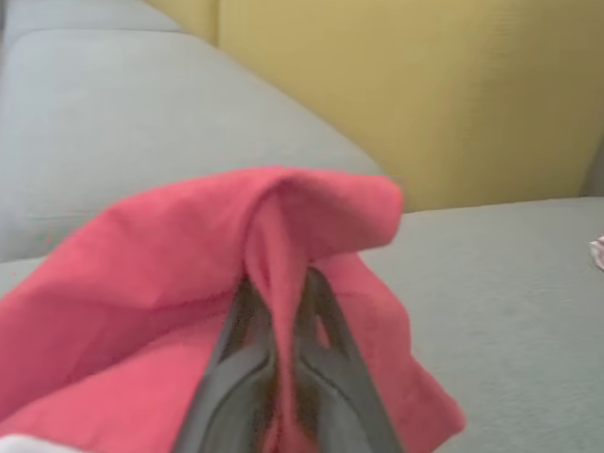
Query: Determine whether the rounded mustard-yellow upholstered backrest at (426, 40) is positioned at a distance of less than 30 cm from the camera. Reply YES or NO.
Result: NO
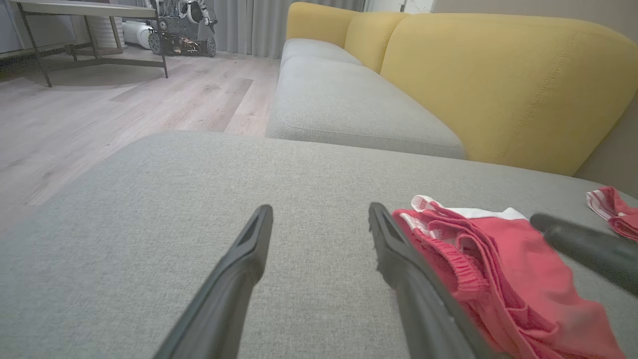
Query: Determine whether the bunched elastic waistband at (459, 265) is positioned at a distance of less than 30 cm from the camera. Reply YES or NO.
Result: YES
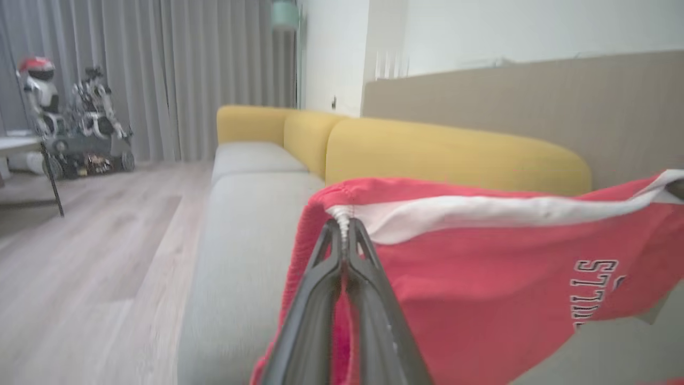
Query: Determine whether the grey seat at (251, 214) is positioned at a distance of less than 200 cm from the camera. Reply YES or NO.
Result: YES
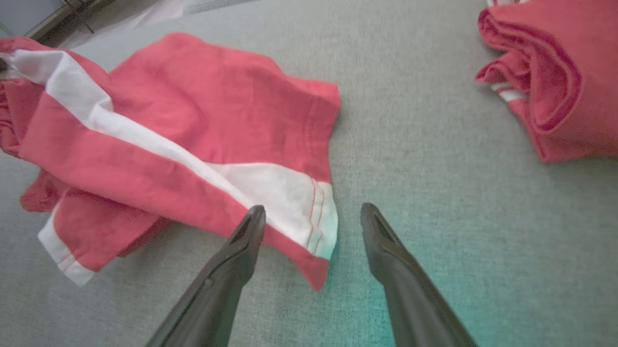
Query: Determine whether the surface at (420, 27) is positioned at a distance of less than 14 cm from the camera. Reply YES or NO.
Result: NO
